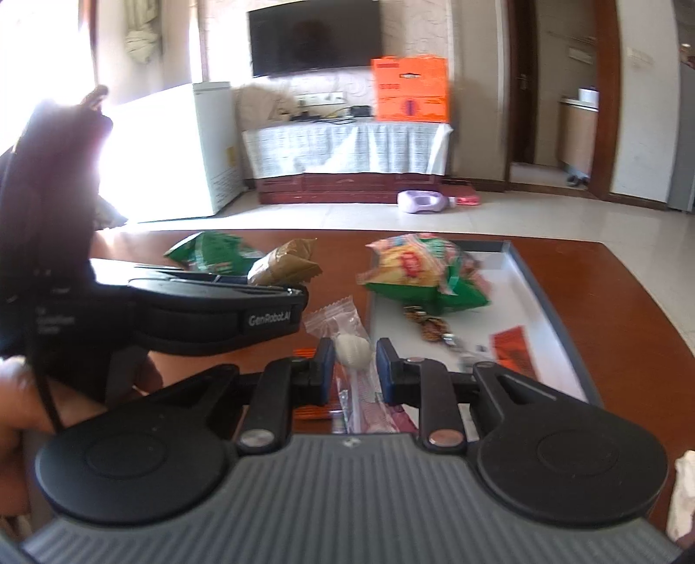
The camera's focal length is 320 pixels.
From the camera, how far is the surface at (580, 109) (metres)?
2.34 metres

Estimate the camera's range to the red packet at (513, 347). Measure in metres.
0.21 metres

Compute the depth of the surface at (513, 350) in camera coordinates. Measure in metres.
0.20 metres

Please compute the straight-line distance between the white sweet at (352, 351) and the red packet at (513, 347). Measure in metres.
0.14 metres

What's the 3D distance the surface at (580, 109) to the surface at (336, 73) (metres)?
2.44 metres

Is the surface at (336, 73) in excess of 0.82 metres from the lens? (yes/no)
yes

